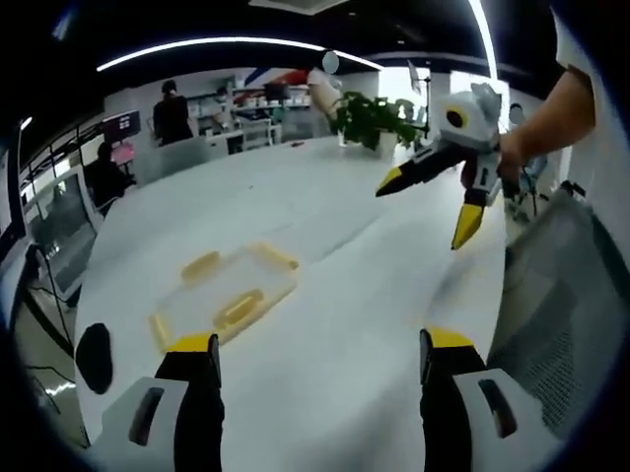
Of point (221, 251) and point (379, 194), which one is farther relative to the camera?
point (221, 251)

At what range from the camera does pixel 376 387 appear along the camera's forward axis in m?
0.140

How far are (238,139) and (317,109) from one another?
63.80 inches

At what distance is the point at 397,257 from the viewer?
0.284 meters

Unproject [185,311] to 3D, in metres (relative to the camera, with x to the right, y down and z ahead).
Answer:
(-0.158, 0.092, 0.208)

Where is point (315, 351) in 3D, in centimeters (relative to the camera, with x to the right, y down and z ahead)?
(0.0, 10.8, 17.6)

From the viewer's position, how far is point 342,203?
1.424ft

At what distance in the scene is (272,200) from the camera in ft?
1.504

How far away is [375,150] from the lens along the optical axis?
2.590ft

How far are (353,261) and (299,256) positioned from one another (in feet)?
0.250

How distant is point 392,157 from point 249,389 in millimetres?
873

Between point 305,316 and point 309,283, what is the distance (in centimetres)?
4.9

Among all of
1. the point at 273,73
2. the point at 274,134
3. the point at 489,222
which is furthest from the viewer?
the point at 273,73

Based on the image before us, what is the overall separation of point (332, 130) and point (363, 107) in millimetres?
831

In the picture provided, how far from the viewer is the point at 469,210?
0.163 meters

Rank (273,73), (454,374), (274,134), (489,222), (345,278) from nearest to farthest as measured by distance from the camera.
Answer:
(454,374), (345,278), (489,222), (274,134), (273,73)

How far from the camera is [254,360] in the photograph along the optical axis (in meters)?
0.167

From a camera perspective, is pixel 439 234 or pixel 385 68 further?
pixel 385 68

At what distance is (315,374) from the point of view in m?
0.155

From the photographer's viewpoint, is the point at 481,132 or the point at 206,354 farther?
the point at 481,132

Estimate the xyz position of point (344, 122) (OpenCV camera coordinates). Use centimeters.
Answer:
(11.7, -45.8, 75.2)

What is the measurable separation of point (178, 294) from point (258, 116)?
5370 millimetres

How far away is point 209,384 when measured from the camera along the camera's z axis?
64 mm
